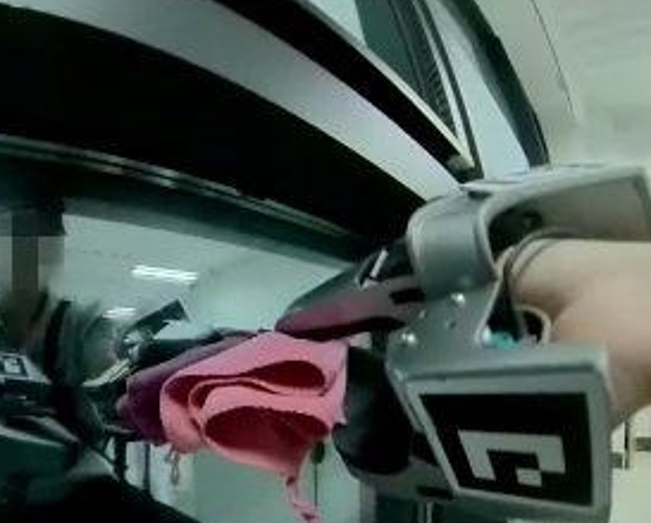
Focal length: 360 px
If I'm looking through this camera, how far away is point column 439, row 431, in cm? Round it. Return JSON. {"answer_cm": 10}
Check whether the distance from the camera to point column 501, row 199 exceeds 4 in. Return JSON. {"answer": true}
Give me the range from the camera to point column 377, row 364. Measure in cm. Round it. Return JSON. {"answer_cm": 20}
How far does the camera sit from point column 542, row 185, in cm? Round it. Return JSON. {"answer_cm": 14}
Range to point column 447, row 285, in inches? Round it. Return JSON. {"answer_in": 5}
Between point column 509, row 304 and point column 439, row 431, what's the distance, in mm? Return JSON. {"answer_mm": 54}
